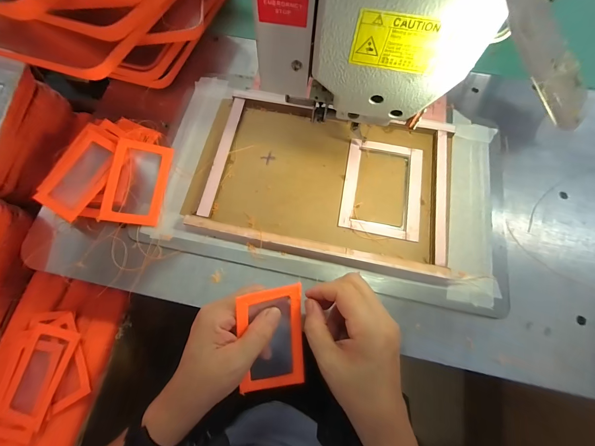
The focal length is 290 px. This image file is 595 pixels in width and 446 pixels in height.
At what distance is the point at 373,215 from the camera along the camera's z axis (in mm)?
347

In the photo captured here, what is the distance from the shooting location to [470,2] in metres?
0.162

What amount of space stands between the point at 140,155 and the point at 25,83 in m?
0.185

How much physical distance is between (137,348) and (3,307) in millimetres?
182

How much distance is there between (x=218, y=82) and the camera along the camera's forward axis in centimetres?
40.2

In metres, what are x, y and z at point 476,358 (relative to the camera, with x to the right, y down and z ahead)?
(0.180, 0.136, 0.306)

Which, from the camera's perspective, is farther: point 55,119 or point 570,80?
point 55,119

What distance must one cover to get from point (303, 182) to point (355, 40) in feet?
0.611

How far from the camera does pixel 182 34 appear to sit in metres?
0.375

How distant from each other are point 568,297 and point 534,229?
7.8cm

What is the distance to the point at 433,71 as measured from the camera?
0.203 m

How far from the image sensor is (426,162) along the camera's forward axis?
36.9 centimetres

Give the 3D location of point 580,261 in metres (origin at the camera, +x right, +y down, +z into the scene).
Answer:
(0.318, 0.042, 0.342)

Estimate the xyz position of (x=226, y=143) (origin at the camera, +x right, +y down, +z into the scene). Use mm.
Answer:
(-93, -104, 366)

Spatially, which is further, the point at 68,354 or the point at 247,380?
the point at 68,354

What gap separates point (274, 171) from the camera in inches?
14.33

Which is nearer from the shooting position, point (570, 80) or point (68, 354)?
point (570, 80)

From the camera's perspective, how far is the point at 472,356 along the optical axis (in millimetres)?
307

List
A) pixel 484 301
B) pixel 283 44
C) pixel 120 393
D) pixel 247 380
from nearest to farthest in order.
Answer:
pixel 283 44, pixel 247 380, pixel 484 301, pixel 120 393

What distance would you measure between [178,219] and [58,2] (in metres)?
0.251

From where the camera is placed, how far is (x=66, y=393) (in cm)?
33.7

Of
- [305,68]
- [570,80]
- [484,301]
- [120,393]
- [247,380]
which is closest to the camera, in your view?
[570,80]

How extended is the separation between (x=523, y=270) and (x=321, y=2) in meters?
0.339
